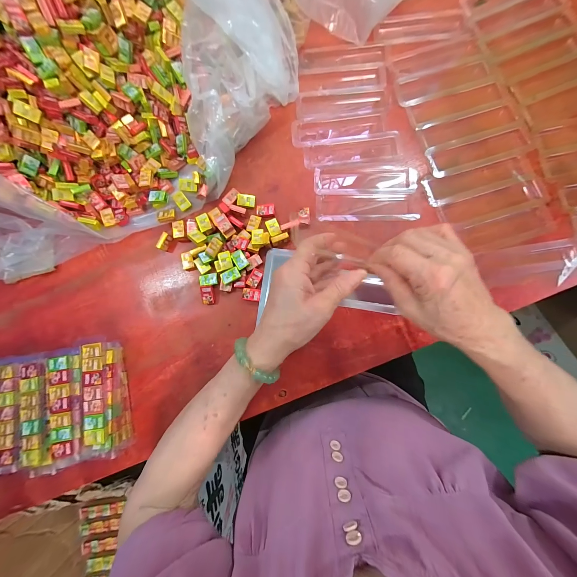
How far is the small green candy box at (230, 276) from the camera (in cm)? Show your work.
Edge pixels: (221, 280), (239, 271)
Actual span ≈ 2.8 cm
Apparent span = √((239 − 221)² + (280 − 271)²) = 20 px
Focal length ≈ 250 px
Distance = focal length × actual span ÷ apparent span = 250 × 2.8 ÷ 20 = 35.0 cm
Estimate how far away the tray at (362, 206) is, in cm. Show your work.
Edge pixels: (315, 210), (422, 206)
Actual span ≈ 15.1 cm
Apparent span = √((422 − 315)² + (210 − 206)²) = 107 px
Distance = focal length × actual span ÷ apparent span = 250 × 15.1 ÷ 107 = 35.3 cm
